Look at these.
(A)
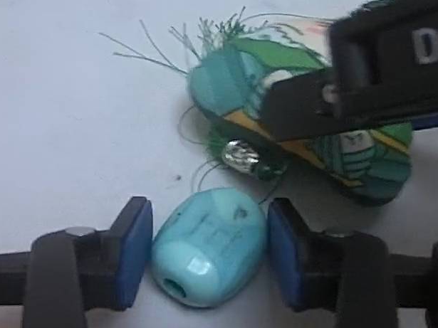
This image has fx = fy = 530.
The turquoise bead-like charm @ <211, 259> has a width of 3 cm.
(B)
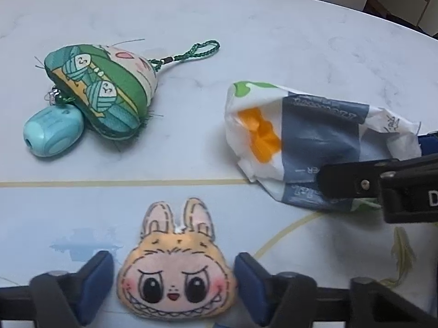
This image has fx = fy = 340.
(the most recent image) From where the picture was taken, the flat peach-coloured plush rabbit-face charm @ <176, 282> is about 13 cm away.
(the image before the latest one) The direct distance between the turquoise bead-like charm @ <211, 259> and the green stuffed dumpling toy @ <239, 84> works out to 5 cm.
